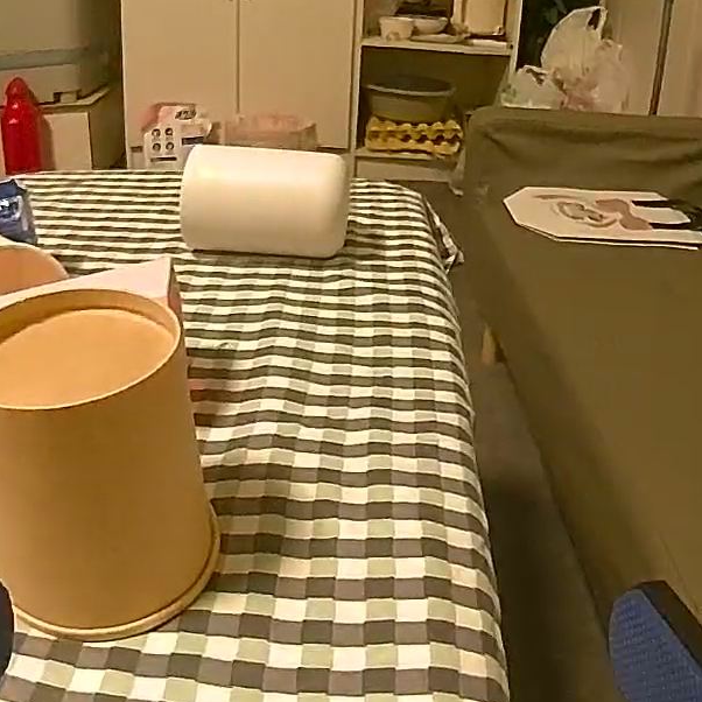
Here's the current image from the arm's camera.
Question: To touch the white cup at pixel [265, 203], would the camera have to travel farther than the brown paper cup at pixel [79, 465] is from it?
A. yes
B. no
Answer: A.

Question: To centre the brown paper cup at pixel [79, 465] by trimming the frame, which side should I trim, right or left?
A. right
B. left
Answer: A.

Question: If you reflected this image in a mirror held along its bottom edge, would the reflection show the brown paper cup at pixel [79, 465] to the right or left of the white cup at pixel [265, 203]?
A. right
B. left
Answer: B.

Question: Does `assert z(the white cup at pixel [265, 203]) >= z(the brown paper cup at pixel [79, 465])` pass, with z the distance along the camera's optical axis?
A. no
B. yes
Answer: B.

